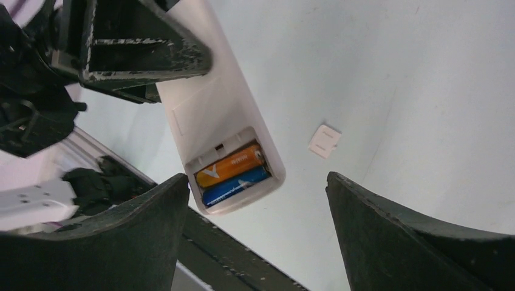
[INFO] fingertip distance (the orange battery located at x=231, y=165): 0.8 inches
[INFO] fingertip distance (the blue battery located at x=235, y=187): 0.7 inches
